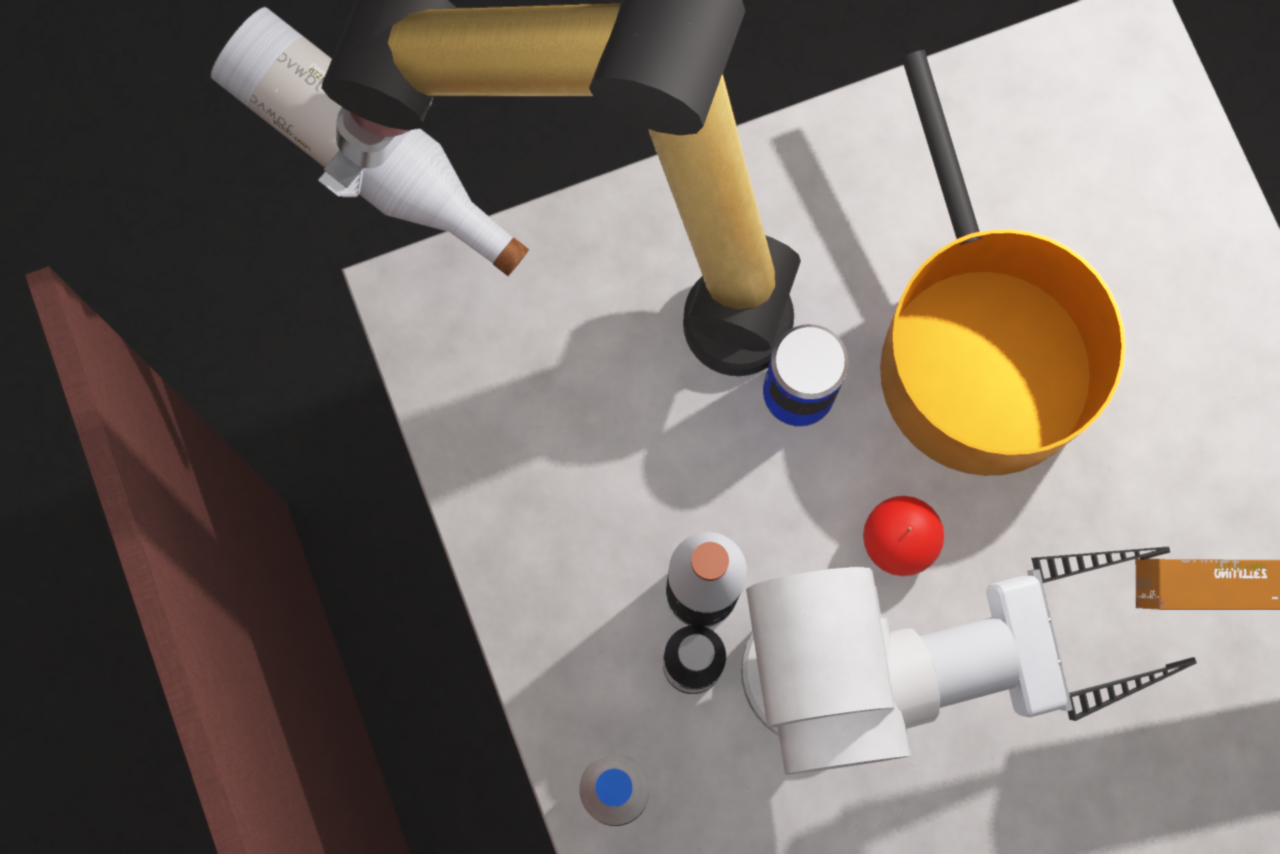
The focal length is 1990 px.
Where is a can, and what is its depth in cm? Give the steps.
Location: (805, 374)
Opposite edges: (769, 363), (840, 387)
Apparent size = √((840 - 769)² + (387 - 363)²) = 75 px
Physical size ≈ 6.4 cm
Distance = focal length · physical size / apparent size = 1990 · 6.4 / 75 = 169.8 cm
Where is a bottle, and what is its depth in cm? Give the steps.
Location: (614, 789)
Opposite edges: (589, 764), (639, 814)
Apparent size = √((639 - 589)² + (814 - 764)²) = 71 px
Physical size ≈ 5.8 cm
Distance = focal length · physical size / apparent size = 1990 · 5.8 / 71 = 162.6 cm
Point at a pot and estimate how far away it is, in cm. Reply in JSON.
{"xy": [995, 332], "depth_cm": 182.6}
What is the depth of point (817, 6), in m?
2.848
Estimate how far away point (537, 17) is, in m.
1.303
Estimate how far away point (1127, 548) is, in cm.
178.9
